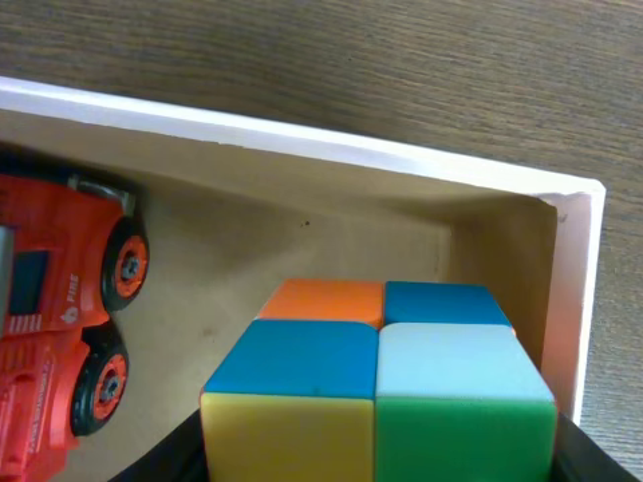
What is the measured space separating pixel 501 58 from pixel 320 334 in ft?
0.546

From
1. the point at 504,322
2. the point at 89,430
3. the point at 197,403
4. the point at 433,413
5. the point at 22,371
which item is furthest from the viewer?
the point at 197,403

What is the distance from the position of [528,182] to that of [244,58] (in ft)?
0.463

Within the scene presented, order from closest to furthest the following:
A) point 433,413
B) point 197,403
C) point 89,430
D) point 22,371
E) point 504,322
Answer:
point 433,413 → point 504,322 → point 22,371 → point 89,430 → point 197,403

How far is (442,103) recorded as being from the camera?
186mm

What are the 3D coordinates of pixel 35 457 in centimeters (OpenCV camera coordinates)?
(-8.3, 6.3, 13.5)

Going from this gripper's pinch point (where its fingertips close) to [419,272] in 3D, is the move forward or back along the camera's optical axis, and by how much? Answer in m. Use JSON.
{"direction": "forward", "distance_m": 0.086}

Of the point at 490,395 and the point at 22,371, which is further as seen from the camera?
the point at 22,371

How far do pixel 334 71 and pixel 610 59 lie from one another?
0.129 metres

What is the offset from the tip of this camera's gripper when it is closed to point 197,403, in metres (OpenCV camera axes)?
(-0.057, 0.030, 0.081)

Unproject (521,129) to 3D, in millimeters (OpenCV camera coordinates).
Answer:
(89, -50, 186)

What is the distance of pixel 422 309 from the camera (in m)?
0.091

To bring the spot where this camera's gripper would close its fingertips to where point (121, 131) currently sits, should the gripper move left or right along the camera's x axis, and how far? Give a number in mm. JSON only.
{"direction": "left", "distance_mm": 49}

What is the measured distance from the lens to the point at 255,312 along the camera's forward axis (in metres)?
0.178

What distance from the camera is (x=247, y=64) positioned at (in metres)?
0.185

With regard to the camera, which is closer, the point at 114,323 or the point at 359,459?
the point at 359,459

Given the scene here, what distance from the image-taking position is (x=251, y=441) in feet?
0.215

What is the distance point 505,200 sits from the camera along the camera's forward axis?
0.099m

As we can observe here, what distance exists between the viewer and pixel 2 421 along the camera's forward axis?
0.127 meters

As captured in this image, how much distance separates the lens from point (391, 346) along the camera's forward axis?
77mm

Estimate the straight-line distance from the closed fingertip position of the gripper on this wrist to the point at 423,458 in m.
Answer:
0.031

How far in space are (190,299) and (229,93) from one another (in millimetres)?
86

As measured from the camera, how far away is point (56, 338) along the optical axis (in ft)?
0.447

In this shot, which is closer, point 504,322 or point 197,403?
point 504,322

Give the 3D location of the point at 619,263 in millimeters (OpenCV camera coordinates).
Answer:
(134, 10, 183)

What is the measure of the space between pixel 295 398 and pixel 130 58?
17.2cm
